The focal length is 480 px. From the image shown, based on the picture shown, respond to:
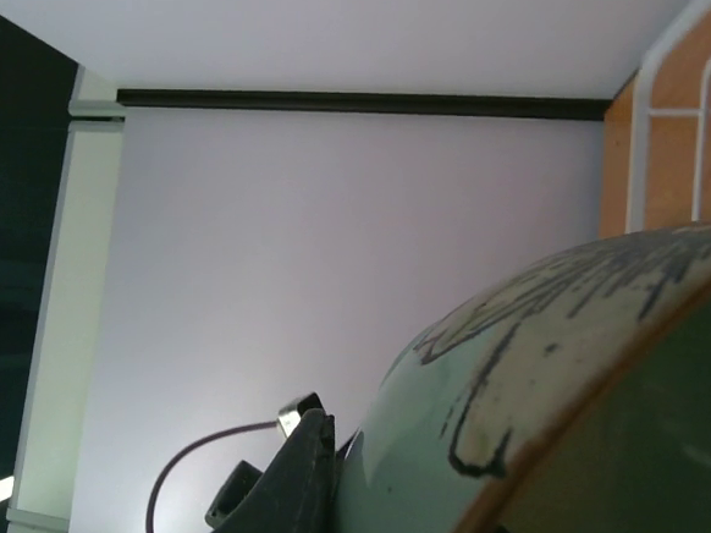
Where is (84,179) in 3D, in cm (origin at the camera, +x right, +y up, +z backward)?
(-68.0, 22.0, -119.6)

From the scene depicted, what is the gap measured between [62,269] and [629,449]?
1309 mm

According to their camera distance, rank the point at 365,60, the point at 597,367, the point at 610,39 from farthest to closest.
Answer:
the point at 365,60 → the point at 610,39 → the point at 597,367

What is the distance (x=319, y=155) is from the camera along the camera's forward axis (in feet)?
3.039

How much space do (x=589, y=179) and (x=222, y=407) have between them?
2.600 ft

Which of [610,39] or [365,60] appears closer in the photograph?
[610,39]

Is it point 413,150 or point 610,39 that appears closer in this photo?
point 610,39

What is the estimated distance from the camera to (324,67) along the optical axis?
0.807 meters

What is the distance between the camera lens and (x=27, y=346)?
270.4cm

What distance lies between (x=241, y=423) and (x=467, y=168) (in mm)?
637

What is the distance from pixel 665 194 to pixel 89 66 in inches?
38.63

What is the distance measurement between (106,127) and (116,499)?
867mm

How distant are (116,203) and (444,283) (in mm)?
701

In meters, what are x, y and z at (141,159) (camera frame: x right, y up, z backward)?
(-0.452, 0.226, -1.005)

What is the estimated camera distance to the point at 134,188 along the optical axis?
100.2 cm

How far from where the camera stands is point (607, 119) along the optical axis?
2.425 ft

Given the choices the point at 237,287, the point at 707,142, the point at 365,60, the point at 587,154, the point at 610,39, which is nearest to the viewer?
the point at 707,142

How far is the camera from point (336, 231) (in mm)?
908

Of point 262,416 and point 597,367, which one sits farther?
point 262,416

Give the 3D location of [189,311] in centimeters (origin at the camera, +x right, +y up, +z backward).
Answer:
(-32.7, -8.8, -94.8)

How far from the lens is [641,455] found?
126mm

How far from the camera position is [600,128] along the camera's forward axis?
2.741 ft

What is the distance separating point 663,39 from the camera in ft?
1.821
